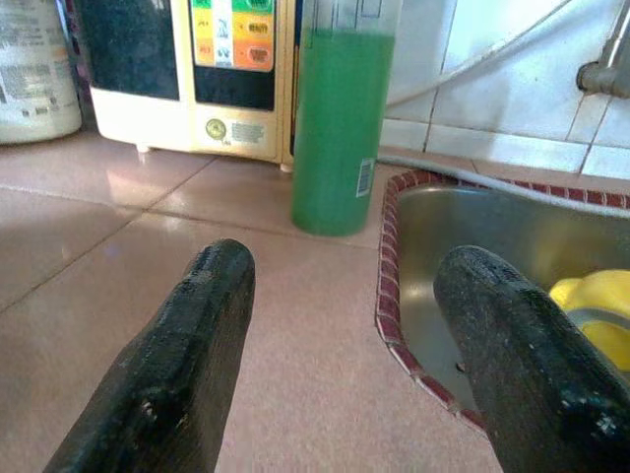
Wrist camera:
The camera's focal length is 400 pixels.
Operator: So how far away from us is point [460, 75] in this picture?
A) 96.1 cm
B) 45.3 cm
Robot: B
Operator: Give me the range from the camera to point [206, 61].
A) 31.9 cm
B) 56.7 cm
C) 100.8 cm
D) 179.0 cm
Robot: A
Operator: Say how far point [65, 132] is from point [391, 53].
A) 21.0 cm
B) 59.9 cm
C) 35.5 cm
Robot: C
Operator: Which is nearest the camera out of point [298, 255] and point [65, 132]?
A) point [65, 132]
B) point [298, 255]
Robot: B
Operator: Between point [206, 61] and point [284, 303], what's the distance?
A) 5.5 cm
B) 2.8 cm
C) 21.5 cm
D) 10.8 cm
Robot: C
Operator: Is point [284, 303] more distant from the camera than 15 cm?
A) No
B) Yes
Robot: B
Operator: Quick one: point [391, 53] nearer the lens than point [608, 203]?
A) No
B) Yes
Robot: B
